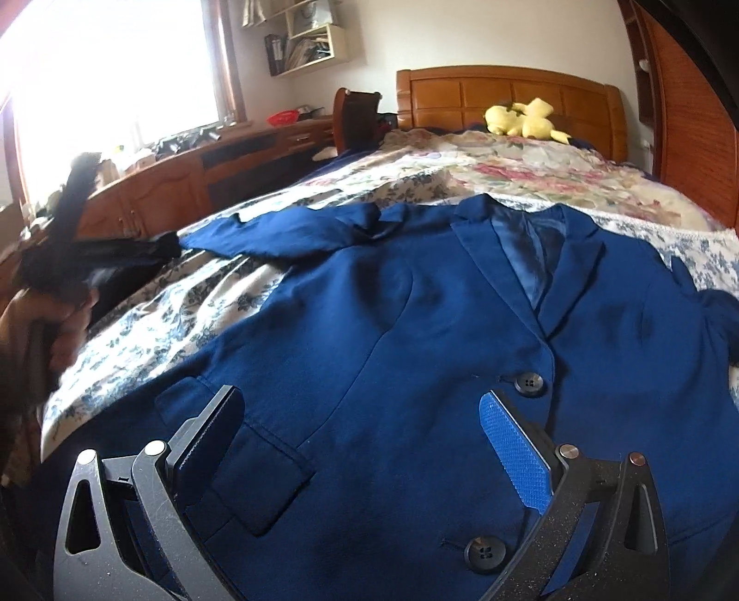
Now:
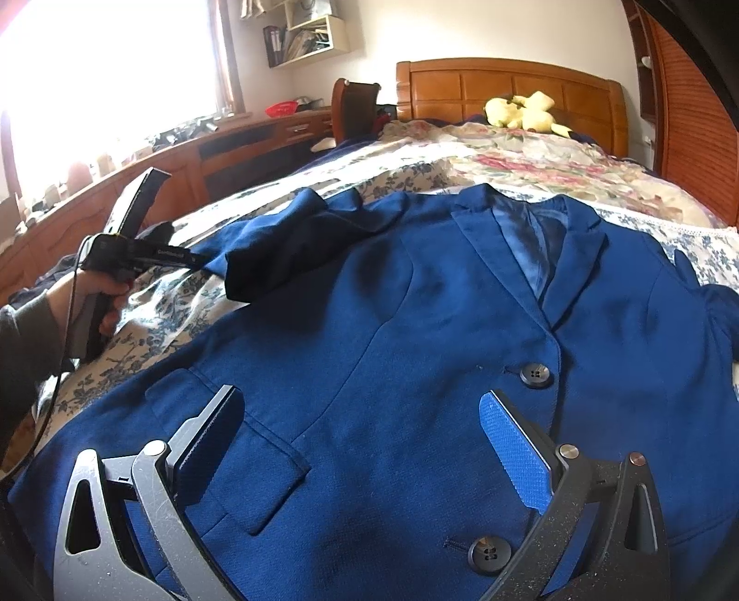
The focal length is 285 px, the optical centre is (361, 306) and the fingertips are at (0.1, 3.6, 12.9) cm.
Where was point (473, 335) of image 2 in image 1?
[470, 344]
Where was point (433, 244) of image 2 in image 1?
[433, 255]
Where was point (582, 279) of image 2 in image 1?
[578, 287]
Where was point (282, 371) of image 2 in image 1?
[287, 379]
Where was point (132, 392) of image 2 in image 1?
[140, 399]
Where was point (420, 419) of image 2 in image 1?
[419, 426]
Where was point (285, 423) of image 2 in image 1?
[290, 429]
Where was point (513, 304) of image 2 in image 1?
[509, 314]
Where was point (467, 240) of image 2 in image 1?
[466, 251]
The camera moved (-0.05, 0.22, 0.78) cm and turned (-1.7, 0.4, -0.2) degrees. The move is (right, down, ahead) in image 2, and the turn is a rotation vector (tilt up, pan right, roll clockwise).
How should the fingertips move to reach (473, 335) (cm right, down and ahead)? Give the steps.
Match in image 1: (470, 344)
Lens distortion: small
Corrected for the turn = (470, 344) rotated by (1.7, -0.4, 0.2) degrees = (467, 336)
Parallax in x = 467 - 473 = -6 px, too small to triangulate
Depth by eye ~ 17.9 cm
Right of the camera ~ 7.5 cm
Down from the camera ~ 1.9 cm
Offset = (right, down, depth) - fingertips = (7.5, 1.9, 17.9) - (0.1, 3.6, 12.9) = (7.4, -1.7, 5.0) cm
Between the fingers? no
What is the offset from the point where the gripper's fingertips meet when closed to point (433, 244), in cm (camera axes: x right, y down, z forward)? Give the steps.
Match in image 1: (433, 255)
Lens distortion: small
Corrected for the turn = (433, 255) rotated by (1.7, -0.4, 0.2) degrees = (431, 247)
Parallax in y = 247 - 244 = 3 px, too small to triangulate
Depth by eye ~ 29.9 cm
Right of the camera ~ 7.9 cm
Down from the camera ~ -6.7 cm
Offset = (right, down, depth) - fingertips = (7.9, -6.7, 29.9) - (0.1, 3.6, 12.9) = (7.8, -10.3, 17.0) cm
Between the fingers? no
